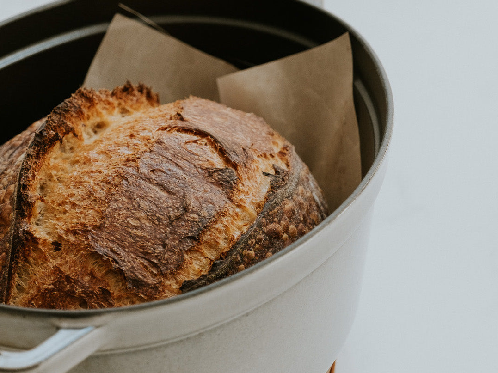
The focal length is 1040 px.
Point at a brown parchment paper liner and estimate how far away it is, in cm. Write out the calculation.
Location: (257, 90)
Opposite edges: (90, 71), (355, 117)
Span in the image = sqrt((355 - 90)^2 + (117 - 71)^2) = 269 px
Actual span: about 16.9 cm
Depth = focal length * actual span / span in the image = 1040 * 16.9 / 269 = 65.3 cm
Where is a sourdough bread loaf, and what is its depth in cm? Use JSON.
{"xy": [121, 204], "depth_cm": 51.5}
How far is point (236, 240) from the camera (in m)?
0.516
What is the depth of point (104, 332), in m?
0.424
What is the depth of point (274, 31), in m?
0.661
